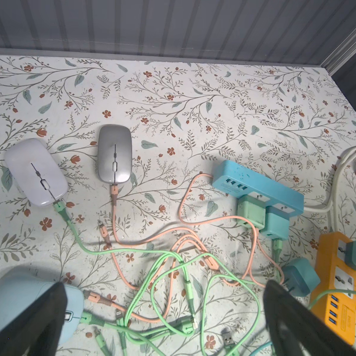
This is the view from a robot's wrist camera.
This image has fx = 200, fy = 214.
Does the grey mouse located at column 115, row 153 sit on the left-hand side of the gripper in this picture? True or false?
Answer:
True
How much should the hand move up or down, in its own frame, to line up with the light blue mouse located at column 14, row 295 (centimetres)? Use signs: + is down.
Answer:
12.0
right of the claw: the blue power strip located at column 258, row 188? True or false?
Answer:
True
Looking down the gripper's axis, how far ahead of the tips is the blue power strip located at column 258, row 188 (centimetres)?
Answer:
22.6
